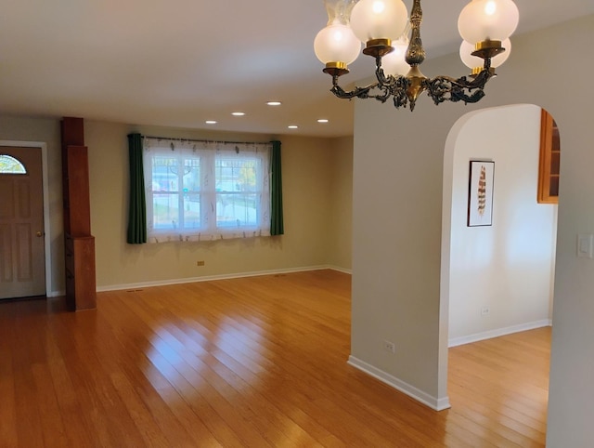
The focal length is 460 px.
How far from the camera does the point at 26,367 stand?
3.95m

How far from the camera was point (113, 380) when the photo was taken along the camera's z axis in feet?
12.1

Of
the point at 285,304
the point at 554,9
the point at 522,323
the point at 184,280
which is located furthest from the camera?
the point at 184,280

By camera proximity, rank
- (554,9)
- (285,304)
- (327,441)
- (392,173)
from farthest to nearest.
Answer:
(285,304), (392,173), (327,441), (554,9)

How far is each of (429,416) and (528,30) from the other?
2.46 meters

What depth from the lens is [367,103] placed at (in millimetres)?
3730

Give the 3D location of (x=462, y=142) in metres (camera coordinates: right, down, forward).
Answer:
(1.56, -0.76, 4.36)

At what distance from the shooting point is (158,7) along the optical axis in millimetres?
2262

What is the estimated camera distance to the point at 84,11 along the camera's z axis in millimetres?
2314

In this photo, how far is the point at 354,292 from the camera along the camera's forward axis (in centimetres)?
396

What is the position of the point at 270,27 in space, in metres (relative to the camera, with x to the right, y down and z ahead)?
(-0.14, -1.07, 2.53)

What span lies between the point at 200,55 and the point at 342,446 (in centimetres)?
263

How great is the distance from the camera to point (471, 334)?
15.3 ft

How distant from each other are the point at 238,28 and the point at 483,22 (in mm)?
1519

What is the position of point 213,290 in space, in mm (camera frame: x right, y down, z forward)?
(-1251, 999, 6996)

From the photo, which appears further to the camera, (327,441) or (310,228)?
(310,228)

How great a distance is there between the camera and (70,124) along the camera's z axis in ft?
19.8

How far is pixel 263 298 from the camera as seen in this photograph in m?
6.50

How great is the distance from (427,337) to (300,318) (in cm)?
242

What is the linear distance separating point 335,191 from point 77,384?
5.93m

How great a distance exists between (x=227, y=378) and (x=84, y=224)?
3.39m

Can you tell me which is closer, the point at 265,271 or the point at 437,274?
the point at 437,274

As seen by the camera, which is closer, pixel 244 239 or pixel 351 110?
pixel 351 110
